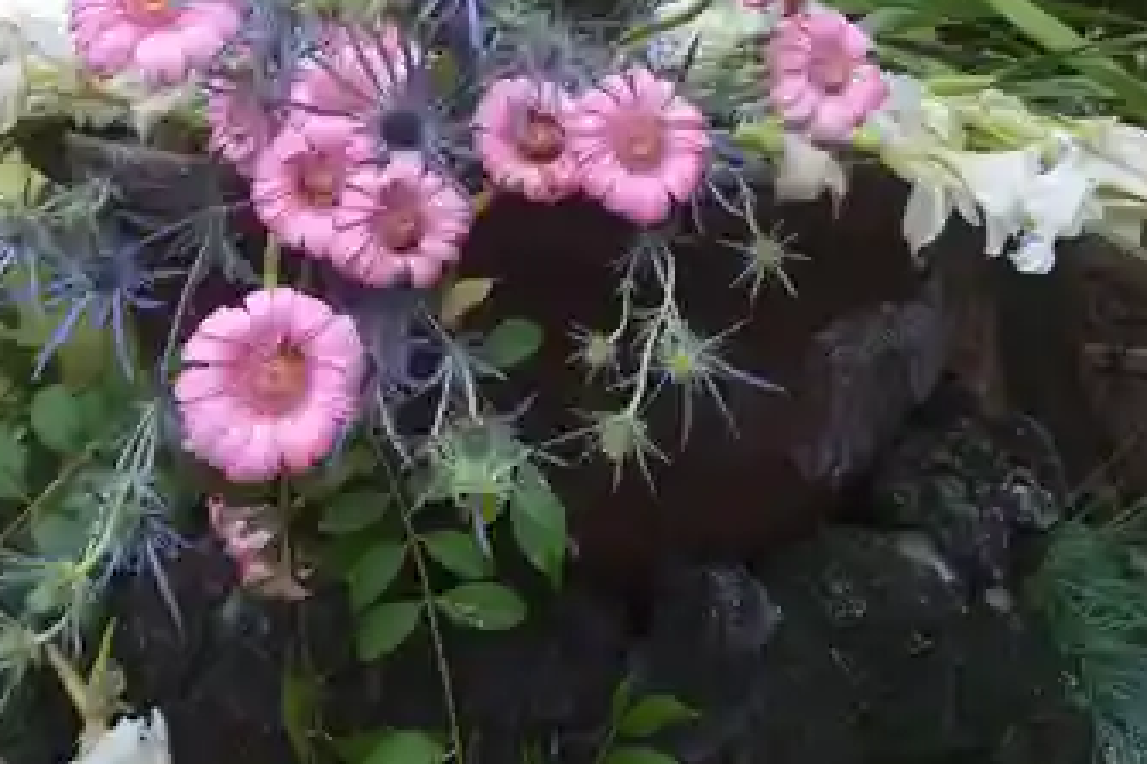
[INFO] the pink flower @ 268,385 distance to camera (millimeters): 1509
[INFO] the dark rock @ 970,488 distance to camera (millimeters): 1914
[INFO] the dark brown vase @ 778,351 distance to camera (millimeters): 1724
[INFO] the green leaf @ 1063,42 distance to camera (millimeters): 1723
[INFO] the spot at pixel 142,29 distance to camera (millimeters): 1559
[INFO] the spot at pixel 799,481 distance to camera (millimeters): 1785
